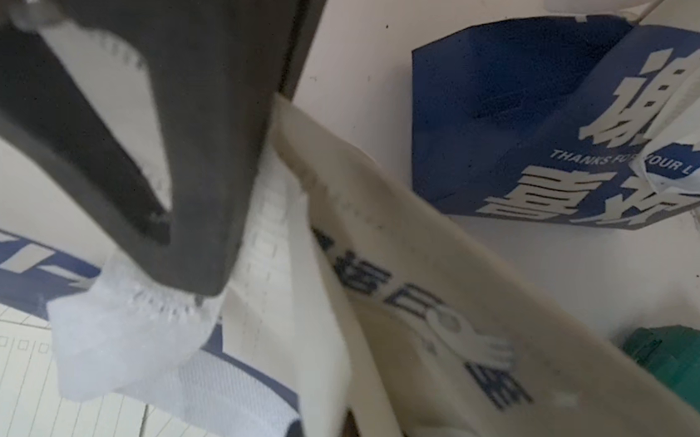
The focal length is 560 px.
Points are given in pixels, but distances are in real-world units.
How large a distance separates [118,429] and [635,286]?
0.386 meters

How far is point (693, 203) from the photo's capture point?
1.254 feet

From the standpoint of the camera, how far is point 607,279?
0.457 m

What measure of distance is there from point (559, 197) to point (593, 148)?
54 mm

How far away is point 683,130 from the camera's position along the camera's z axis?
29.9 cm

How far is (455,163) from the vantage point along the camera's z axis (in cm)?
34.4

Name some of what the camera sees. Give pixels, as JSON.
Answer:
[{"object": "lined receipt", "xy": [273, 215]}]

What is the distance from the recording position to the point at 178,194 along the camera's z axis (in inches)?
3.33

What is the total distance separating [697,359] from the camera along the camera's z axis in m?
0.402

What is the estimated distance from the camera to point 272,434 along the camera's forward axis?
0.182 metres

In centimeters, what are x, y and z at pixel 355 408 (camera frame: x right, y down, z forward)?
(0.0, 2.7, 9.3)

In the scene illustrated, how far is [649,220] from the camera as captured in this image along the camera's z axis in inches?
16.05

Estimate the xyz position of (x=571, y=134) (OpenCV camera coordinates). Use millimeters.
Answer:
(110, -41, 286)
